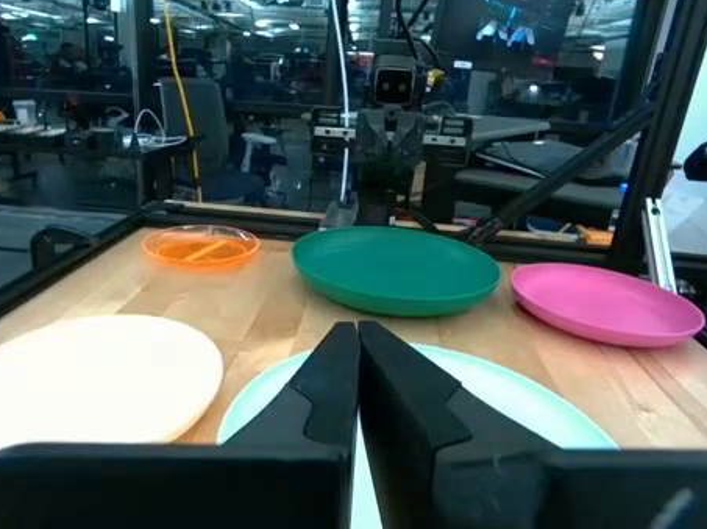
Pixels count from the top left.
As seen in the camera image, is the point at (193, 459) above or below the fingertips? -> below
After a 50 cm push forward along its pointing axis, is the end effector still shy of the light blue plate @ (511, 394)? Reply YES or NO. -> NO
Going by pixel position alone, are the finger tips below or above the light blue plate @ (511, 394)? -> above
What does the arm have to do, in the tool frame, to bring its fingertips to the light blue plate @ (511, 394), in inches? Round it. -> right by 6, down by 8, forward by 10
